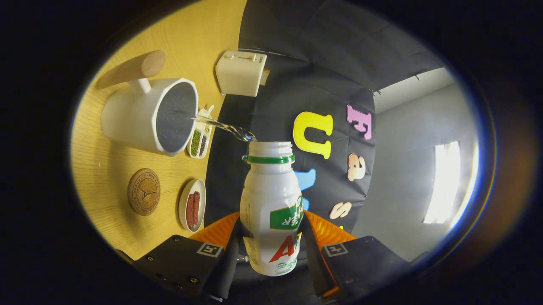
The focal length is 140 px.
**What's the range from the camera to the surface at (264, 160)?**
10.0 centimeters.

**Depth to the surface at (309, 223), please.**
10.6 centimeters.

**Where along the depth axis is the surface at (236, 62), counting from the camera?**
32.5 centimeters.

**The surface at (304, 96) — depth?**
83.1 centimeters.

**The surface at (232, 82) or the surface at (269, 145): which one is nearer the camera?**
The surface at (269, 145).

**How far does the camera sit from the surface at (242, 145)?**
71.9 centimeters.

